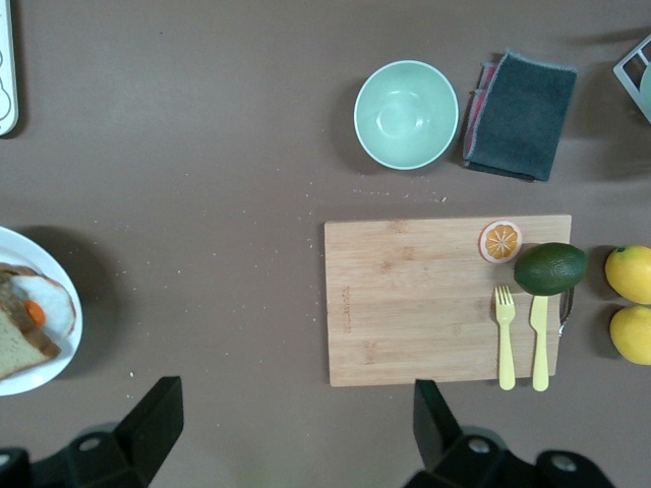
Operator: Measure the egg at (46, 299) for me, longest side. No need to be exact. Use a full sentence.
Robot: Measured along its longest side, the egg at (46, 299) is about 9 cm.
